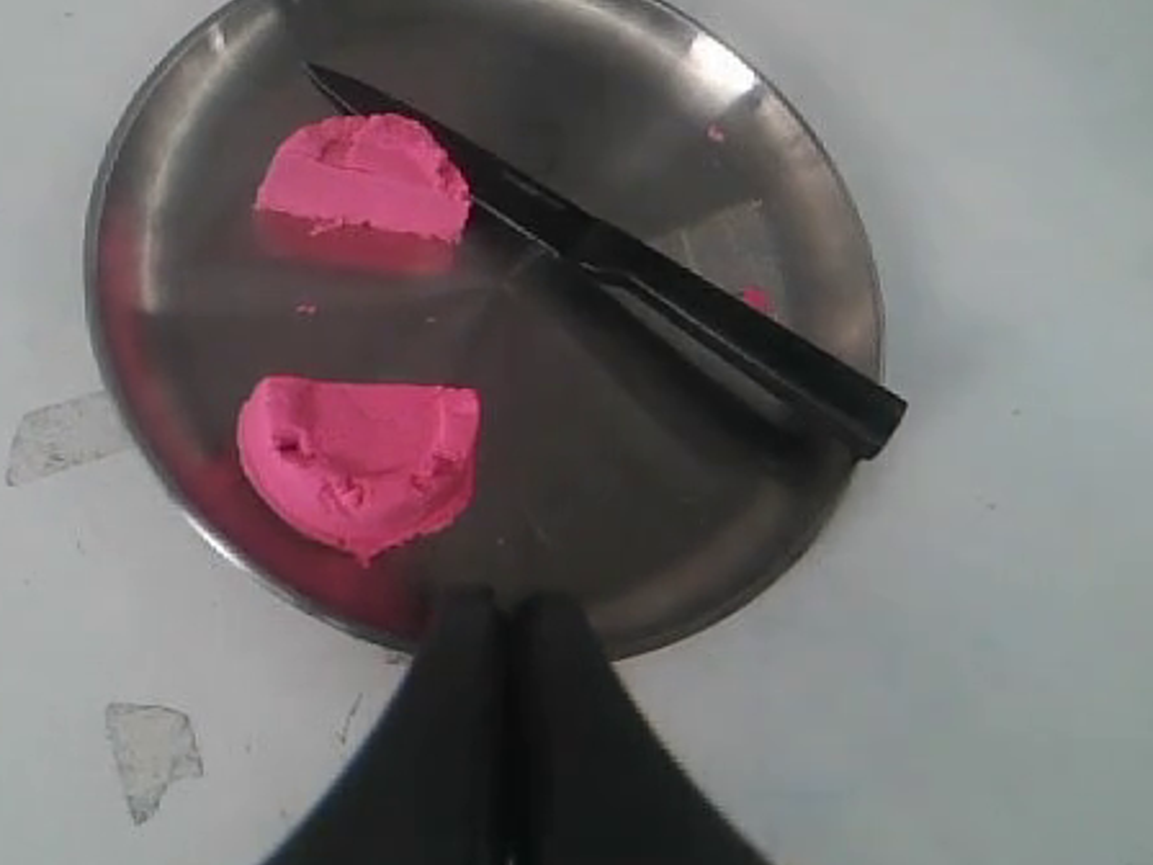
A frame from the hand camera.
[INFO] the pink dough at (361, 467) real width: 6.6 cm
